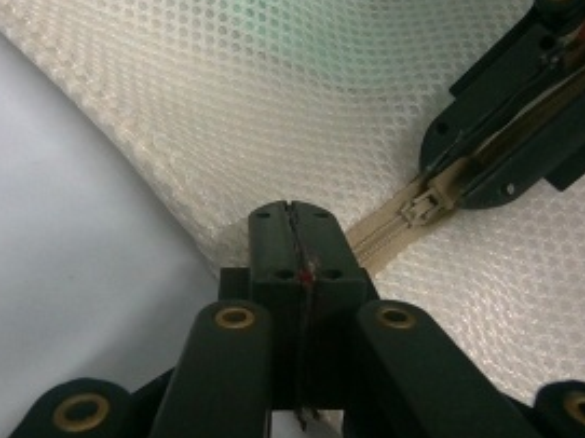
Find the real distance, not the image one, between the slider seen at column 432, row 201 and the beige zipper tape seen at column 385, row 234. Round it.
~3 centimeters
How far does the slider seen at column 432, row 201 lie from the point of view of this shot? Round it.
~13 centimeters
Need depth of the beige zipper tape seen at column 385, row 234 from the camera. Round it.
~11 centimeters
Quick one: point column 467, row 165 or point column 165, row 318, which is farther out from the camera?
point column 467, row 165
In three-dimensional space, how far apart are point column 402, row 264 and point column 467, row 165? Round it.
~4 centimeters
